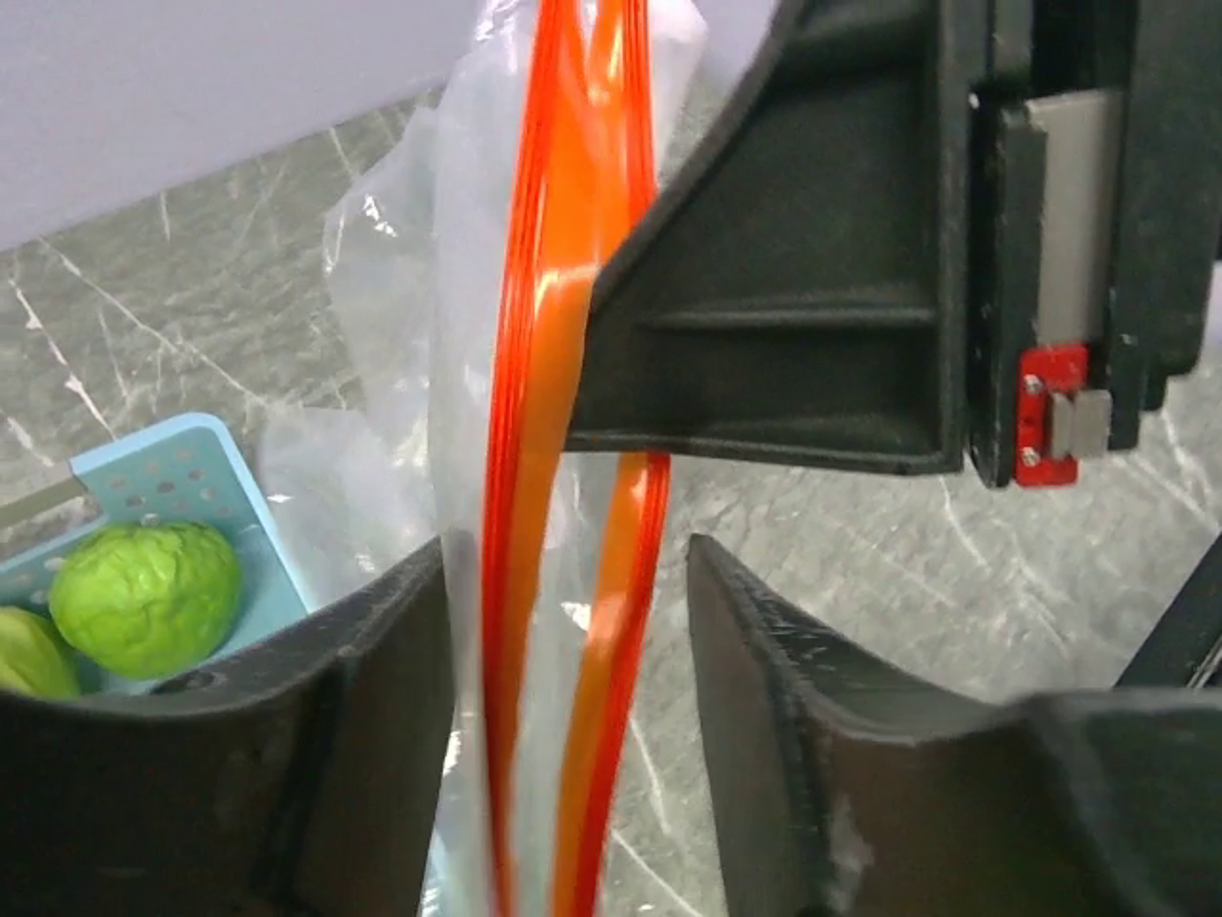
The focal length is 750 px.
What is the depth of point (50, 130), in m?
0.52
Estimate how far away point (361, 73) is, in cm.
64.4
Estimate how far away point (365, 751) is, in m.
0.09
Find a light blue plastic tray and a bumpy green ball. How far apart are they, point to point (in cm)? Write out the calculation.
Light blue plastic tray: pixel (180, 469), depth ≈ 35.7 cm
Bumpy green ball: pixel (146, 597), depth ≈ 31.1 cm
Gap in the image plane ≈ 5.5 cm
Depth gap = 35.7 - 31.1 = 4.6 cm
Distance = √(gap in the image plane² + depth gap²) = √(5.5² + 4.6²) = 7.2 cm
